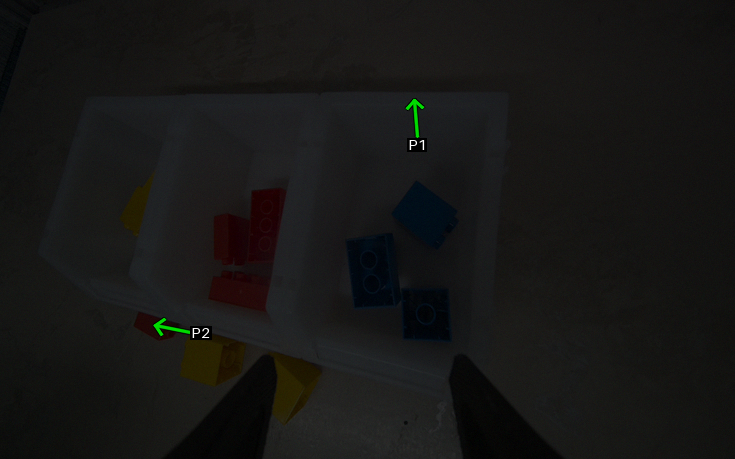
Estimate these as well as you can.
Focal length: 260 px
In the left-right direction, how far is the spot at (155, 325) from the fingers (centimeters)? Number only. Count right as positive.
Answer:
-21.2
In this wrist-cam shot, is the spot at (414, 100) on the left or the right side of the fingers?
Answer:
right
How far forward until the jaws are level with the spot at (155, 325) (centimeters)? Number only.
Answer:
12.8
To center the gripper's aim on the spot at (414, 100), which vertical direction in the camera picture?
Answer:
up
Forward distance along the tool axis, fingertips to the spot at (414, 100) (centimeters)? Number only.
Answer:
11.6
